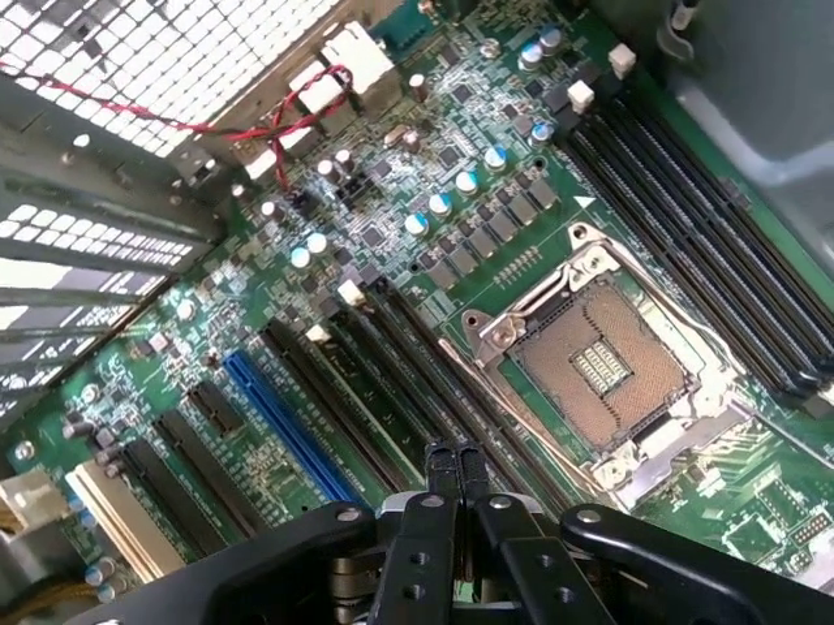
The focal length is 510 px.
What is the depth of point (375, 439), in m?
0.214
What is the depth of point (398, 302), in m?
0.209
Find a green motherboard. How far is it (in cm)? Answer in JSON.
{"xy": [751, 494], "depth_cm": 20.2}
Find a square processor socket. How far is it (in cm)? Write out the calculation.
Location: (592, 357)
Endpoints: (556, 312), (647, 423)
Span in pixels = √((647 − 556)² + (423 − 312)²) = 144 px
Physical span ≈ 5.7 cm
Depth = focal length × physical span ÷ span in pixels = 510 × 5.7 ÷ 144 = 20.2 cm
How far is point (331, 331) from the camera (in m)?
0.209
